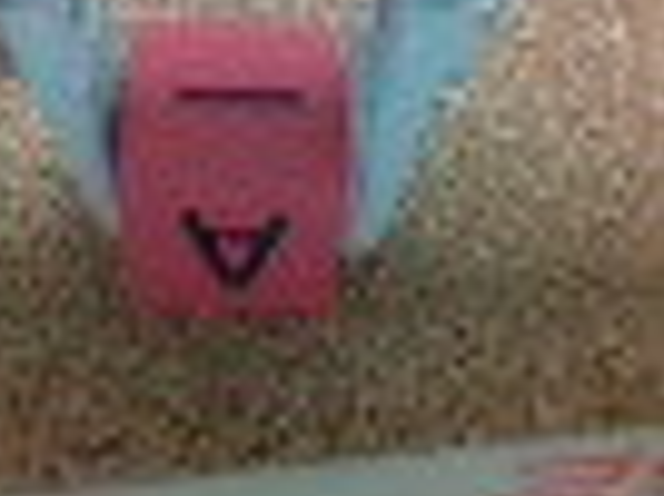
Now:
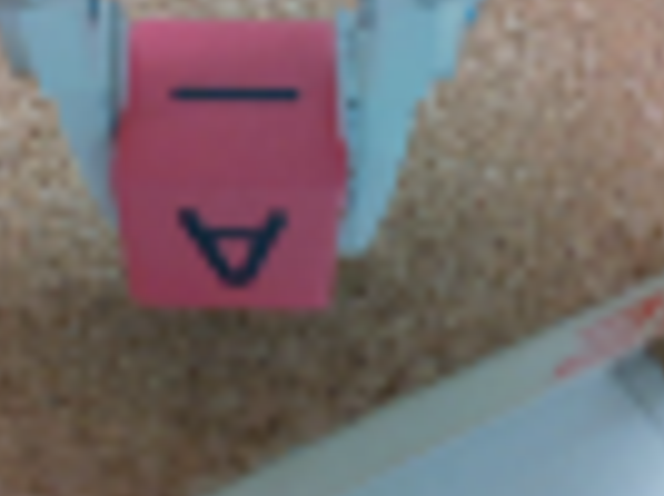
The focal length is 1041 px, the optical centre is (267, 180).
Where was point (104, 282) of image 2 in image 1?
[7, 240]
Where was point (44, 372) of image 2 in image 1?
out of view
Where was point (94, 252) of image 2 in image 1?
[11, 206]
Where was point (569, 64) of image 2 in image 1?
[622, 160]
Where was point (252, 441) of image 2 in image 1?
[83, 457]
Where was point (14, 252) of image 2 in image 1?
out of view
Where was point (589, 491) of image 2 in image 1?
out of view
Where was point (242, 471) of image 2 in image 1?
[58, 486]
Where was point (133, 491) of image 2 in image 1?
out of view
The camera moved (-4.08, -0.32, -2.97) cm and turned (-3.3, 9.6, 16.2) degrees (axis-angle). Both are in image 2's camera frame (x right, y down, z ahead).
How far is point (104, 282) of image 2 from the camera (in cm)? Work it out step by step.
Same point in image 1: (7, 240)
Lens distortion: small
With the camera's turn undone = (7, 240) rotated by (3.3, -9.6, -16.2) degrees = (-164, 282)
Disparity in x = -164 - 104 = -268 px
Pixels from centre = -164 - 267 = -431 px
Depth = (focal length × move right - pixels from centre × move ahead) / disparity = (1041 × (-4.08) - (-431) × (-2.97)) / (-268) = (-4247.28 - 1280.07) / (-268) = -5527.35 / (-268) = 20.6 cm
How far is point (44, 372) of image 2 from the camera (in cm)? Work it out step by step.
Same point in image 1: out of view, so can't triangulate
Depth ≈ 19.5 cm
